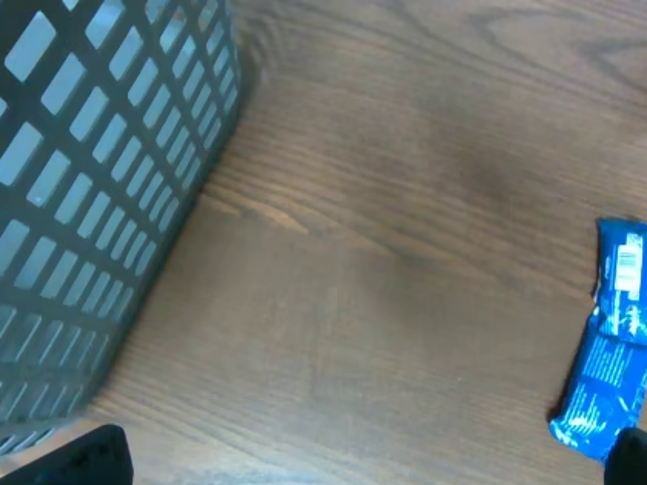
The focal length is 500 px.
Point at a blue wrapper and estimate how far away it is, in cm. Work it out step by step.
Pixel: (620, 344)
Opposite edges: (587, 455), (644, 223)
Size in the image = √((644 - 587)² + (455 - 223)²) = 239 px
Actual size ≈ 19.0 cm
Depth = focal length × actual size / size in the image = 500 × 19.0 / 239 = 39.7 cm
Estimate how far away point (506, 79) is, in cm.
46.2
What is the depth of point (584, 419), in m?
0.363
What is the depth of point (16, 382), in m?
0.264
